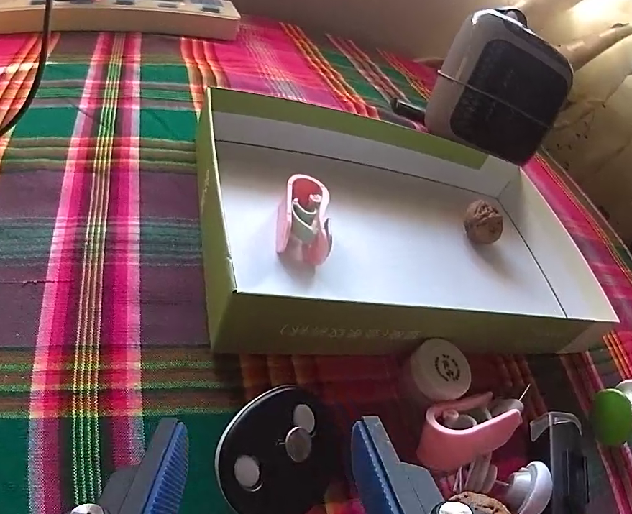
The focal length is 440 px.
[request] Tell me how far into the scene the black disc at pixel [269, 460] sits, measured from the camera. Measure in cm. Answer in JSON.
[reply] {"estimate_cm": 11.7}
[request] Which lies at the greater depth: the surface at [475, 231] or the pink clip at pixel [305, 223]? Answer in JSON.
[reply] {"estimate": "surface at [475, 231]"}
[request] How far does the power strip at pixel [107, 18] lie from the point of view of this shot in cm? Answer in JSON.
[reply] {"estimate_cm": 33.1}
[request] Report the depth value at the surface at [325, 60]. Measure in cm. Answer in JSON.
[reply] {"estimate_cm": 44.2}
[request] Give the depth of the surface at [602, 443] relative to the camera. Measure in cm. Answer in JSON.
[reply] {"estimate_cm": 20.3}
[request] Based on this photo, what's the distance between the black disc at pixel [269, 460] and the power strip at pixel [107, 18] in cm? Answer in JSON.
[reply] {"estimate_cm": 39.3}
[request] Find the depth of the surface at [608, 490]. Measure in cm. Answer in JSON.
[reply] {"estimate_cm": 18.1}
